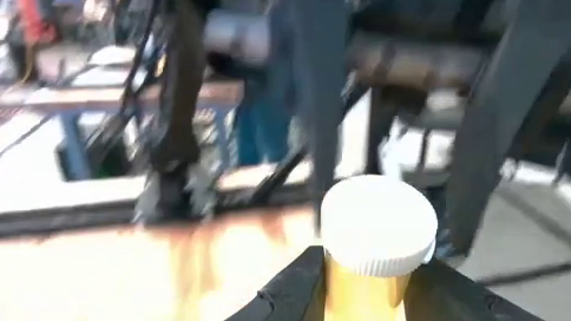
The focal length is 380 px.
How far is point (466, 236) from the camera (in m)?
0.122
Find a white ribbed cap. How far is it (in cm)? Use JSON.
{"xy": [378, 230], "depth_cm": 8.8}
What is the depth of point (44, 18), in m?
4.591
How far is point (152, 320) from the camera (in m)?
0.446
